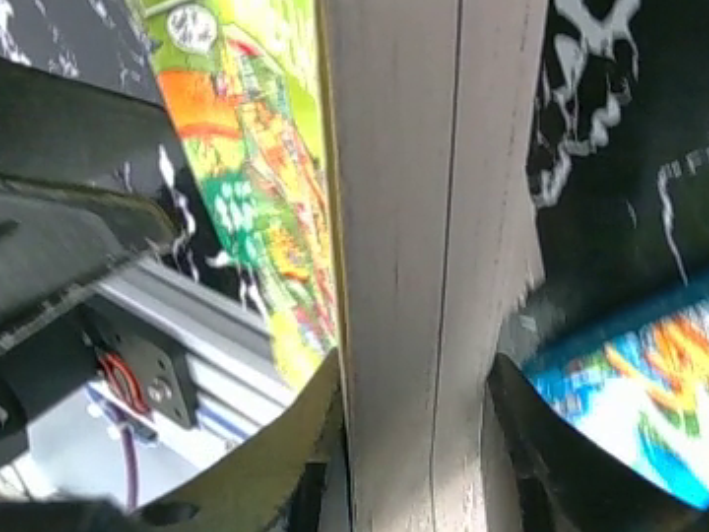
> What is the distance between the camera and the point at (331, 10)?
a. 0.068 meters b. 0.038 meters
a
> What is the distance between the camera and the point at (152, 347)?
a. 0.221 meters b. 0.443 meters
b
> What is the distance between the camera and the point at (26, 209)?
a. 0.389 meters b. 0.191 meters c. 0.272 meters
b
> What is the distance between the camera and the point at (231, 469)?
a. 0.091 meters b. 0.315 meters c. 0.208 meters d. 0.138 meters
a
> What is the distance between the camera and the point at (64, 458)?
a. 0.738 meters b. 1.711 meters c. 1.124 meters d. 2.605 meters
a
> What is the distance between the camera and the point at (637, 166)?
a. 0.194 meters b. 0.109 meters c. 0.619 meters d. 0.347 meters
a
